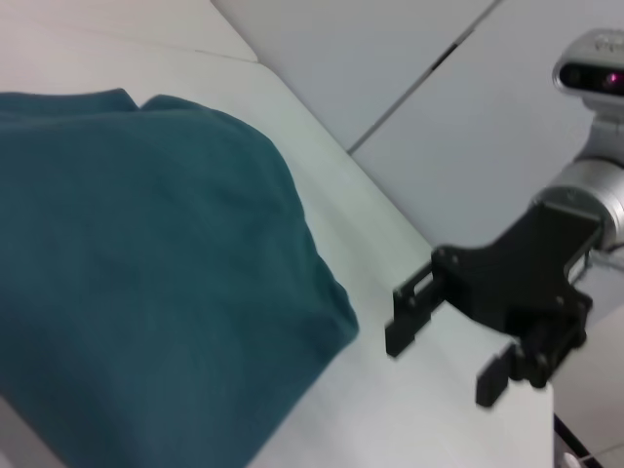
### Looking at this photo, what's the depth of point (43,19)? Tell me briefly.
47.8 cm from the camera.

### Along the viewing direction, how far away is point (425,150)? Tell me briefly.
I'd say 78.7 cm.

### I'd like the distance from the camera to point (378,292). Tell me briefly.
Looks like 57.9 cm.

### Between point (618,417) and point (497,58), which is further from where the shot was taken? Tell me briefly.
Farther: point (618,417)

